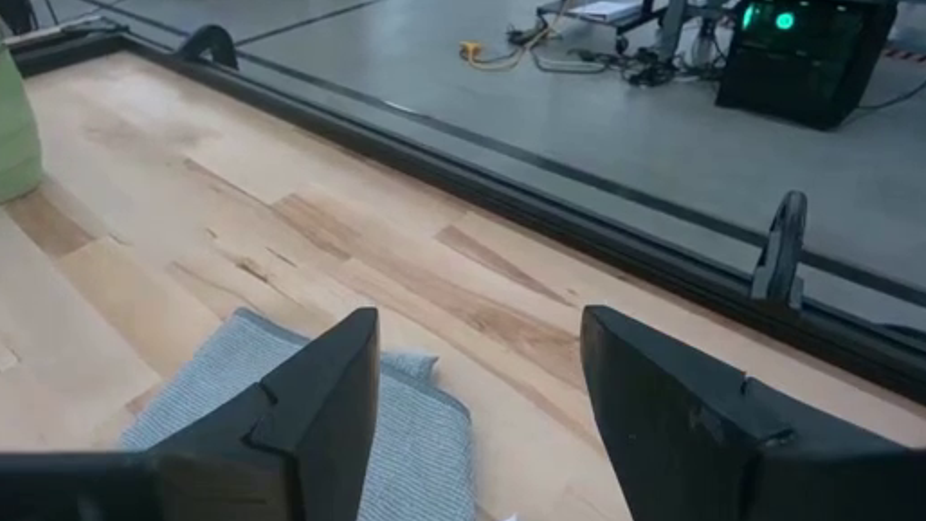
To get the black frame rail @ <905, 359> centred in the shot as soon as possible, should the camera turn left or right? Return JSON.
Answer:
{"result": "right"}
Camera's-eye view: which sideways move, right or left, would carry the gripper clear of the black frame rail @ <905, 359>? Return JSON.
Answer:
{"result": "left"}
